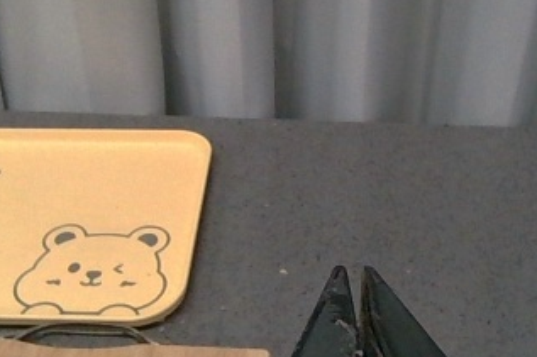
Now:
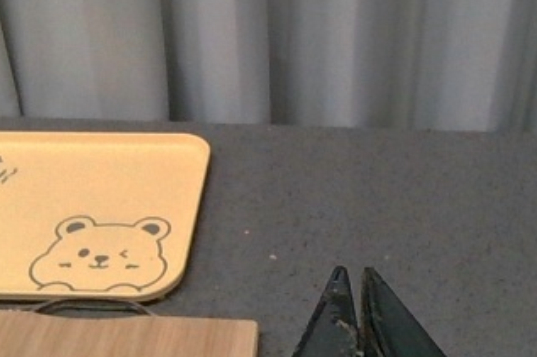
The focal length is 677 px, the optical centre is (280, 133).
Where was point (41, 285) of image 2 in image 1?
[27, 306]
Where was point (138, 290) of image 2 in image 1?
[135, 311]
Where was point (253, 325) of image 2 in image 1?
[265, 355]
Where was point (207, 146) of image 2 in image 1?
[208, 144]
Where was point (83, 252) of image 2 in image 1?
[74, 267]
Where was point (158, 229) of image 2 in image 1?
[156, 239]
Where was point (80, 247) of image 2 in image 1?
[70, 261]
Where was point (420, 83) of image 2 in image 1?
[437, 75]
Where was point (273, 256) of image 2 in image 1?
[283, 270]
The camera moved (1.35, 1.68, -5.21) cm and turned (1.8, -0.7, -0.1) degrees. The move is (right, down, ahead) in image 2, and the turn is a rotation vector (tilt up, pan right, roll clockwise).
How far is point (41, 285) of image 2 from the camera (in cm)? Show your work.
Match in image 1: (27, 306)
Lens distortion: small
With the camera's turn undone = (27, 306) rotated by (-1.8, 0.7, 0.1) degrees = (34, 328)
Parallax in y = 328 - 285 = 43 px
Pixels from centre = 328 - 133 = 195 px
Depth = (focal length × move down - pixels from centre × move ahead) / parallax = (677 × 1.68 - 195 × (-5.21)) / 43 = (1137.36 - (-1015.95)) / 43 = 2153.31 / 43 = 50.1 cm
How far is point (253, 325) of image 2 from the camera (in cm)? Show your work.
Match in image 1: (265, 355)
Lens distortion: small
With the camera's turn undone = (265, 355) rotated by (-1.8, 0.7, 0.1) degrees = (273, 379)
Parallax in y = 379 - 325 = 54 px
Pixels from centre = 379 - 133 = 246 px
Depth = (focal length × move down - pixels from centre × move ahead) / parallax = (677 × 1.68 - 246 × (-5.21)) / 54 = (1137.36 - (-1281.66)) / 54 = 2419.02 / 54 = 44.8 cm
